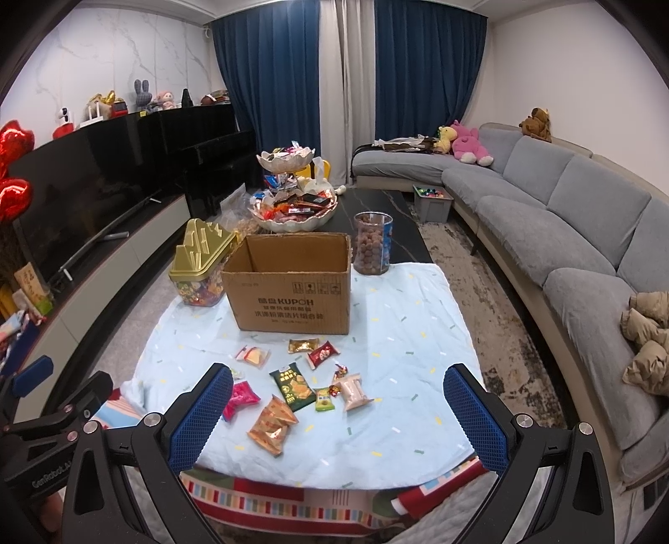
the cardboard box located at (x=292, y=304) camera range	18.2 inches
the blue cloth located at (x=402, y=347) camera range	18.9 inches
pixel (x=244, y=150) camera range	90.8 inches
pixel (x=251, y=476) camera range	11.4 inches
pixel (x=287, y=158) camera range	28.4 inches
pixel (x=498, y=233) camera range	41.3 inches
